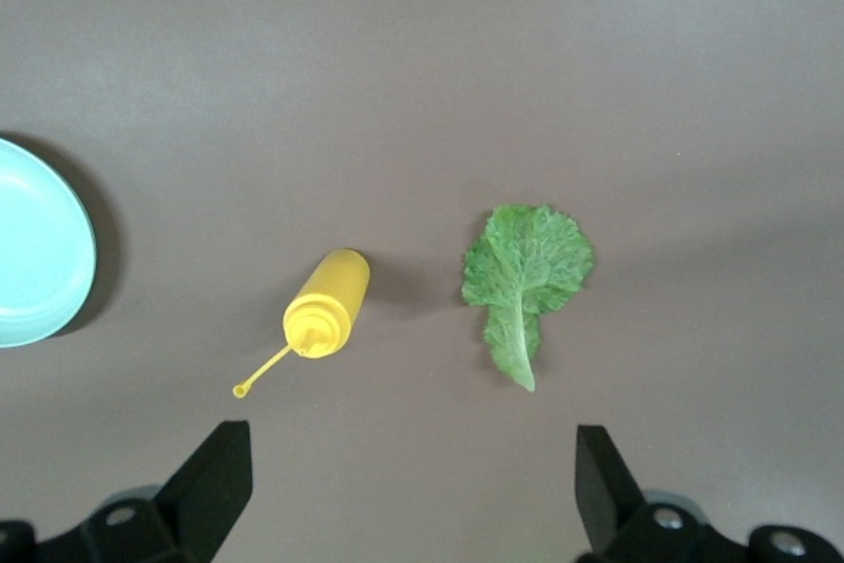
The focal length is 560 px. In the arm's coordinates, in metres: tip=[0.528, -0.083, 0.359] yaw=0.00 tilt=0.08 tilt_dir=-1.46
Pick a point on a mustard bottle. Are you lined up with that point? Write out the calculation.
Mustard bottle: at (327, 302)
Where the gripper would land: (435, 223)
Error right in the picture ≈ -0.073 m
Error up in the picture ≈ -0.030 m
Picture right, in the arm's axes = (cos(yaw), sin(yaw)) = (cos(0.00), sin(0.00)) = (1.000, 0.000)
Picture up, in the arm's axes = (-sin(yaw), cos(yaw)) = (0.000, 1.000)
Move = error right × picture right + error up × picture up = -0.073 × (1.000, 0.000) + (-0.030) × (0.000, 1.000) = (-0.073, -0.030) m
New position = tip + move = (0.528, -0.083) + (-0.073, -0.030) = (0.455, -0.113) m
Length of the move = √((-0.073)² + (-0.030)²) = 0.079 m
Lined up (within 0.02 m)? 0.079 ≥ 0.02, so no
